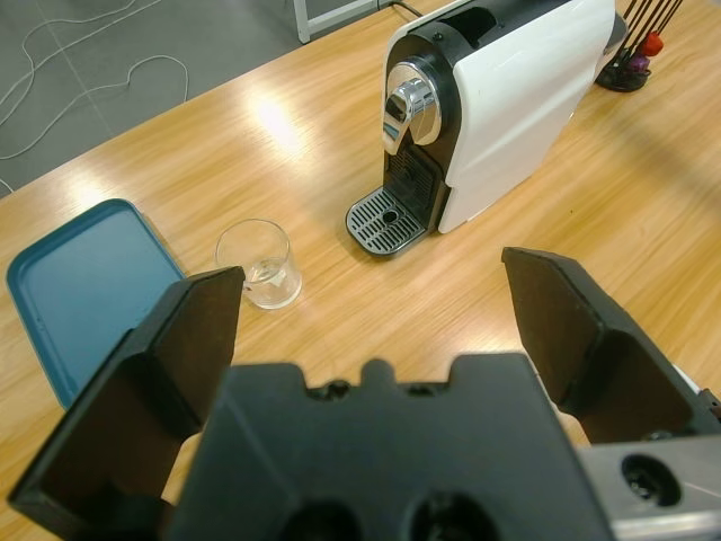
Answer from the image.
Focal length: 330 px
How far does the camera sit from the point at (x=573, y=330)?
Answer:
8.3 centimeters
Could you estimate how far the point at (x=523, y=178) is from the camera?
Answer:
44.3 centimeters
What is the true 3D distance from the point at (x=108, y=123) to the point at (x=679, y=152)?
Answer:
196.3 centimeters
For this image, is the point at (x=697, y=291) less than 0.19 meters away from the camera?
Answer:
No
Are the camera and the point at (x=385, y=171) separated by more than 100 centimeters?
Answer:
No
